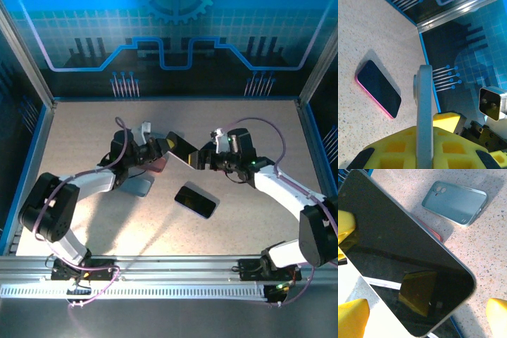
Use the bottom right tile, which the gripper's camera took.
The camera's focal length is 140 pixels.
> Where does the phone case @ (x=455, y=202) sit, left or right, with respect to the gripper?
Right
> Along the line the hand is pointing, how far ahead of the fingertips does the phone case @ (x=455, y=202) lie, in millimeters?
246 millimeters
